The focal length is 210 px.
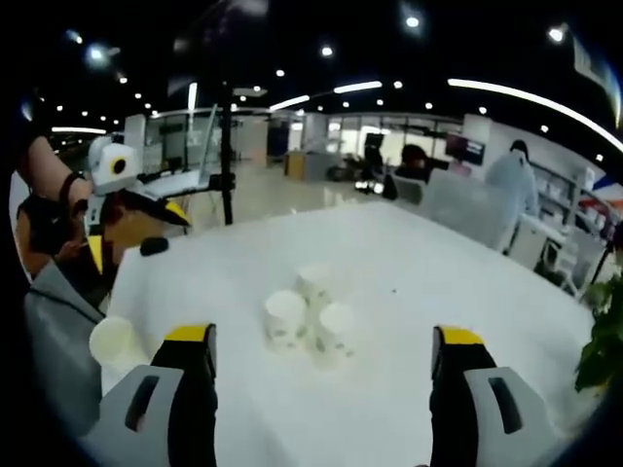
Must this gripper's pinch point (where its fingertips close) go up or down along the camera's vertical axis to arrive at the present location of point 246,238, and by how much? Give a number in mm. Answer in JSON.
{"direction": "up", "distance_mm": 51}

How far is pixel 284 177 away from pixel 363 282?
5324 millimetres

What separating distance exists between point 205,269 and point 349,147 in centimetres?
571.7

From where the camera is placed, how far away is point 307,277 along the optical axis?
0.302 metres

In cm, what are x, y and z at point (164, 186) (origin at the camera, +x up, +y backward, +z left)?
(17.8, -55.2, 54.7)

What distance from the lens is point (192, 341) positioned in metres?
0.077

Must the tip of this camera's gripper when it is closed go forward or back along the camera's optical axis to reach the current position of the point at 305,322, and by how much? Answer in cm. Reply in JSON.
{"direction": "forward", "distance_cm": 11.7}

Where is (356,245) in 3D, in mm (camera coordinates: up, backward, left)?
(-25, -599, -101)

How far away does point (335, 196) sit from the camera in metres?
4.268

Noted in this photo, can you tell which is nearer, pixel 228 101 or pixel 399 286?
pixel 399 286

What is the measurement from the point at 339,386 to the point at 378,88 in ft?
17.852

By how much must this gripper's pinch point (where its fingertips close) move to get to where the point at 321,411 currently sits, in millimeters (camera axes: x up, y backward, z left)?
(-155, -57, 12)

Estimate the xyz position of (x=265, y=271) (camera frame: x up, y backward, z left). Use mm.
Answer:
(-77, -444, 126)

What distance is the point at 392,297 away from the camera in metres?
0.396

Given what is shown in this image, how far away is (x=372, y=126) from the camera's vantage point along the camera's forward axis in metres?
4.991

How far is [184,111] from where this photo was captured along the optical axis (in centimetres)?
394.3

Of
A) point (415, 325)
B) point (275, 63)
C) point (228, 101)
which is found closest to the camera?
point (415, 325)

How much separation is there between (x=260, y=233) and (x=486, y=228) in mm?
918

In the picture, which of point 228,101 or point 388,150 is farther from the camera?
point 388,150

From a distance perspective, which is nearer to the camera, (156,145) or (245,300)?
(245,300)

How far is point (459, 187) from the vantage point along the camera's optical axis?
0.795 m

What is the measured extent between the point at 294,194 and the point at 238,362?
413.7 centimetres

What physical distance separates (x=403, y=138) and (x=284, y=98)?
11.135 ft

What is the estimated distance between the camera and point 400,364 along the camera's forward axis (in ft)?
0.820

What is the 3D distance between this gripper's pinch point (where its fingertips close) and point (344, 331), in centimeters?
10.7

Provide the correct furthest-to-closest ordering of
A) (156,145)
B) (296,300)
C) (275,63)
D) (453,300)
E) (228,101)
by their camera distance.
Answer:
1. (156,145)
2. (275,63)
3. (228,101)
4. (453,300)
5. (296,300)

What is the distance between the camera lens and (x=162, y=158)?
4.218 m
